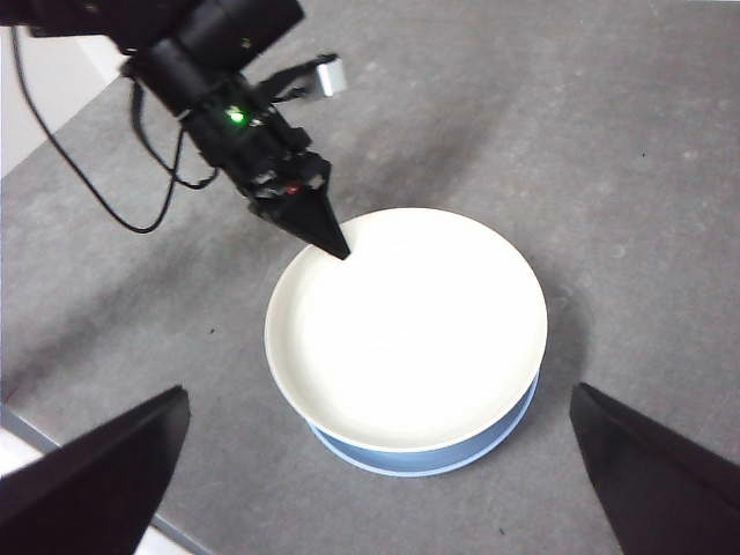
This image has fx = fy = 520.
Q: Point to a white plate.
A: x=411, y=331
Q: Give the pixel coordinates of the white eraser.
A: not in frame
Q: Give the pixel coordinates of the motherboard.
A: not found
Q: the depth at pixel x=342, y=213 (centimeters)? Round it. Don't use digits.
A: fifty-six centimetres
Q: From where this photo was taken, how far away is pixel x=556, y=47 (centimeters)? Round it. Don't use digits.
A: sixty-five centimetres
